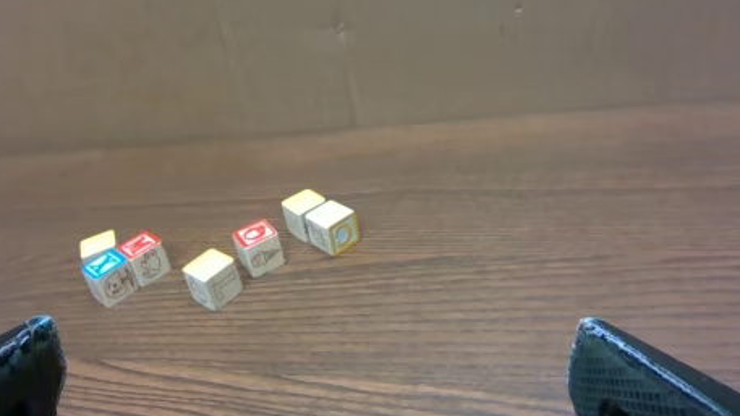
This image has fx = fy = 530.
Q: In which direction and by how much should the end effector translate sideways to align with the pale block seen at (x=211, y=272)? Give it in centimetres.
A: left 7.7
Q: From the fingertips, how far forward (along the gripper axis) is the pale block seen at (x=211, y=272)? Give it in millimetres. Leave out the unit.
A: 245
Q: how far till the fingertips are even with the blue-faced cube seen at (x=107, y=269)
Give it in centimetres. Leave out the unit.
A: 27.0
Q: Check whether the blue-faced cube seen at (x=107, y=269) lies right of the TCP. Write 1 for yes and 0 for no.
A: 0
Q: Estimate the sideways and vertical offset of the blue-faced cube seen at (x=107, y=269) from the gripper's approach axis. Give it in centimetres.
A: left 16.6, then down 18.6
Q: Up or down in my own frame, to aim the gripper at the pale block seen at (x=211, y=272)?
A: down
